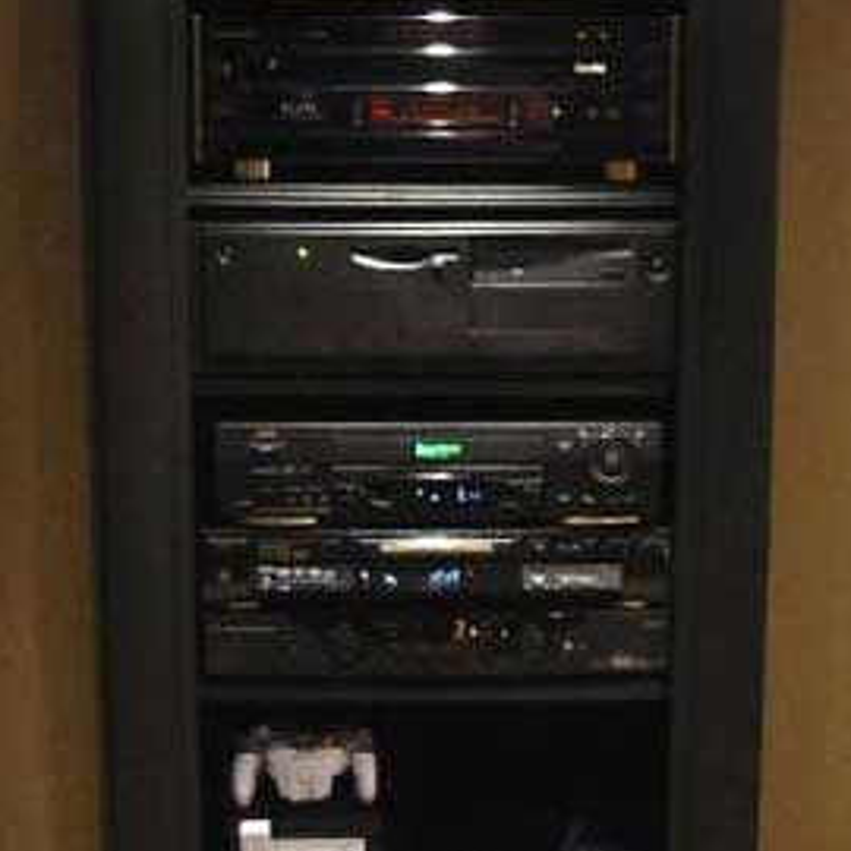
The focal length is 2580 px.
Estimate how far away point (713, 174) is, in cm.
232.5
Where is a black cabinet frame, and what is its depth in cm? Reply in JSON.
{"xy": [159, 496], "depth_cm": 235.7}
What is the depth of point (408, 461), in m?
2.36
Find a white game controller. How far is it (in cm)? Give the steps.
Position in the image: (304, 764)
Edge pixels: (234, 767), (376, 761)
Apparent size = √((376 - 234)² + (767 - 761)²) = 142 px
True size ≈ 13.4 cm
Distance from the camera = focal length · true size / apparent size = 2580 · 13.4 / 142 = 243.5 cm
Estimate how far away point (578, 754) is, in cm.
264.1
